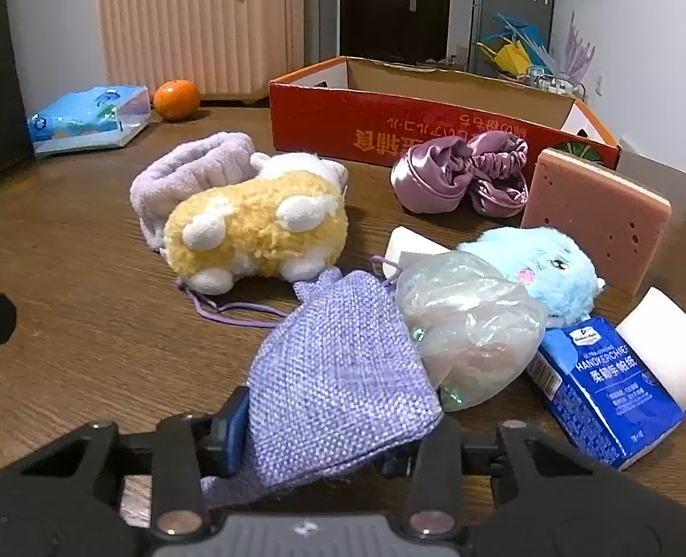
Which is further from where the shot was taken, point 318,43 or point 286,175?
point 318,43

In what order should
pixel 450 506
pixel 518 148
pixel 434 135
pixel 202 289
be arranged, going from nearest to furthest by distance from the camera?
pixel 450 506 < pixel 202 289 < pixel 518 148 < pixel 434 135

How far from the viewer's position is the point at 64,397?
0.17 metres

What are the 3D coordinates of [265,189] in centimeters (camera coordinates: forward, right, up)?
(22.3, -4.1, 4.8)

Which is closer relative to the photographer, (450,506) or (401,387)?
(450,506)

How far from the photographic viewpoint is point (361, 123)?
37.4cm

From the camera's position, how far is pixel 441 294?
0.17 meters

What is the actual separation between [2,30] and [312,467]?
1.929 ft

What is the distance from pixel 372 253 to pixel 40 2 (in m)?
4.10

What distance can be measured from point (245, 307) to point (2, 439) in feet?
0.49

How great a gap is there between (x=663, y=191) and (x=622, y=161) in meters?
0.09

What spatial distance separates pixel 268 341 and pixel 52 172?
428 mm

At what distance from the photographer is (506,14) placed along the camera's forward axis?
2.38 meters

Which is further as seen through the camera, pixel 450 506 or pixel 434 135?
pixel 434 135

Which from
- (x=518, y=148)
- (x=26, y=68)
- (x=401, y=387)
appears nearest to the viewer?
(x=401, y=387)

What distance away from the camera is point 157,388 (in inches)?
7.17

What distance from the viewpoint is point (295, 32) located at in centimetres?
56.4

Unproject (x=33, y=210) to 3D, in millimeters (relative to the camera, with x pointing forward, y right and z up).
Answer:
(323, -287, 68)

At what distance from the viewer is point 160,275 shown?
0.820 ft

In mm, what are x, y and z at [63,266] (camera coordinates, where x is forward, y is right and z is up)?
(253, -193, 10)

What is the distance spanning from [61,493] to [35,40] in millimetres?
4294

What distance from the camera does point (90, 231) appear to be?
293mm

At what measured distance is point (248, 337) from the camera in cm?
21.2
